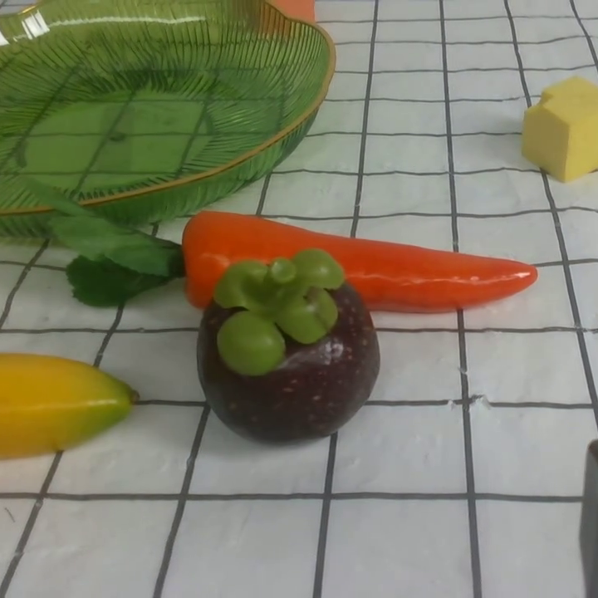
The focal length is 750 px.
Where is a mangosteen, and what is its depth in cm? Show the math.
Location: (286, 339)
Edges: (271, 263), (303, 440)
Span in the image = sqrt((303 - 271)^2 + (440 - 263)^2) = 180 px
Actual span ≈ 6.3 cm
Distance from the camera = focal length * actual span / span in the image = 750 * 6.3 / 180 = 26.2 cm
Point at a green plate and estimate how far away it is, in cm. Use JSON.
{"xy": [135, 102], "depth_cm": 47.3}
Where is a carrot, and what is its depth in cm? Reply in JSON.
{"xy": [409, 276], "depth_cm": 31.8}
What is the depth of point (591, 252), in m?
0.361
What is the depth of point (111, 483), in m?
0.270
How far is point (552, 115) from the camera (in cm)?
39.0
